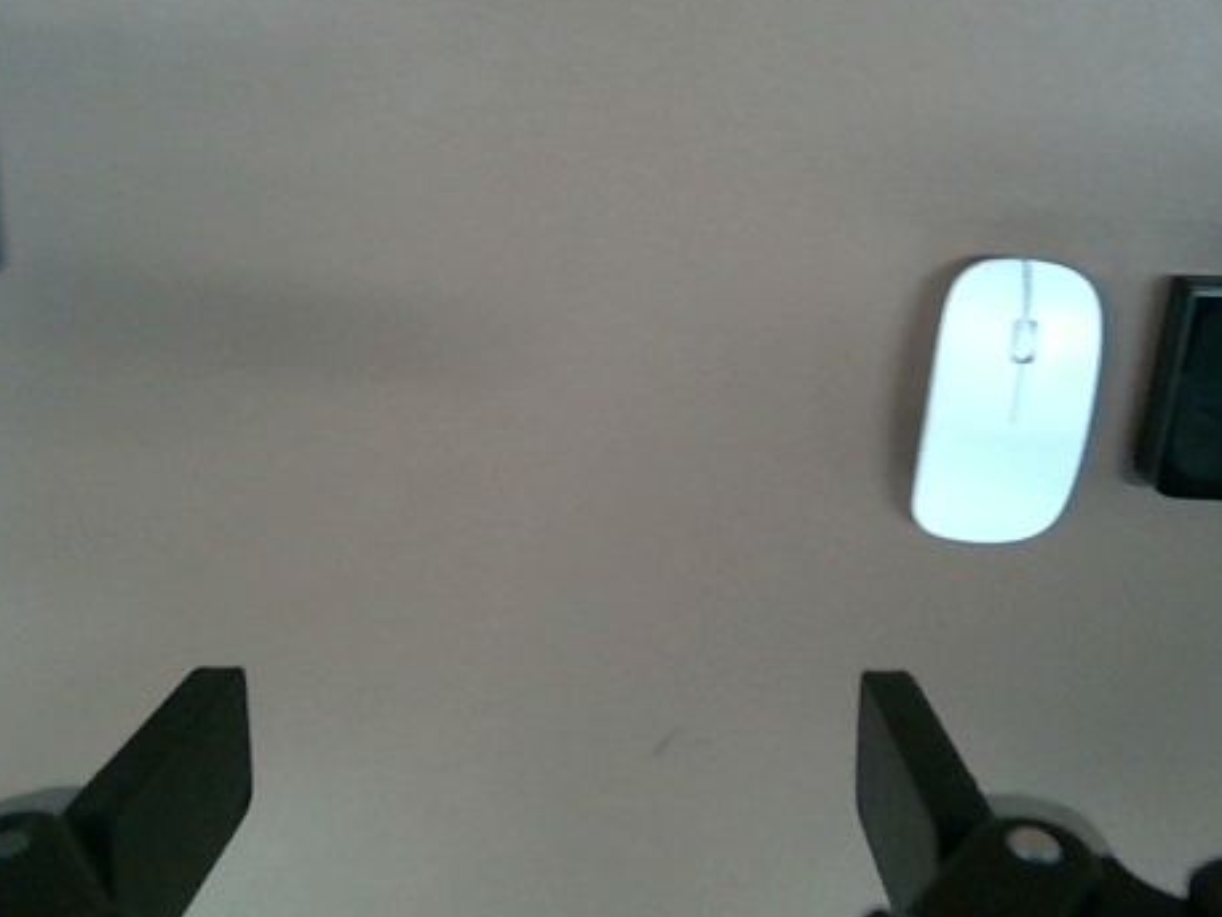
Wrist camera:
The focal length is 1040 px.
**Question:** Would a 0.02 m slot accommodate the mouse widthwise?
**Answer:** no

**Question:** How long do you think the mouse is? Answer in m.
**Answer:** 0.109 m

